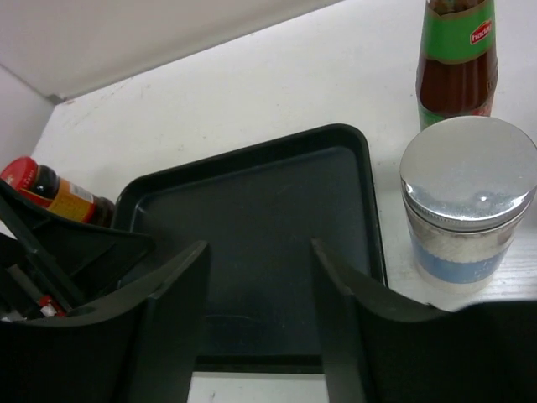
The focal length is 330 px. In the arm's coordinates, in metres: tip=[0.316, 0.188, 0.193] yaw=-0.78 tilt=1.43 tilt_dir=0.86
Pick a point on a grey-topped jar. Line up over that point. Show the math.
Grey-topped jar: at (466, 193)
Where the gripper would land: (352, 319)
Error right in the picture ≈ 0.090 m
Error up in the picture ≈ 0.019 m
Picture right, in the arm's axes = (cos(yaw), sin(yaw)) = (cos(-0.78), sin(-0.78)) = (0.711, -0.703)
Picture up, in the arm's axes = (-sin(yaw), cos(yaw)) = (0.703, 0.711)
Move = error right · picture right + error up · picture up = 0.090 · (0.711, -0.703) + 0.019 · (0.703, 0.711) = (0.077, -0.050) m
Target = tip + move = (0.316, 0.188) + (0.077, -0.050) = (0.393, 0.138) m
Length of the move = √(0.077² + (-0.050)²) = 0.092 m
Lined up already (within 0.02 m)? 0.092 ≥ 0.02, so no
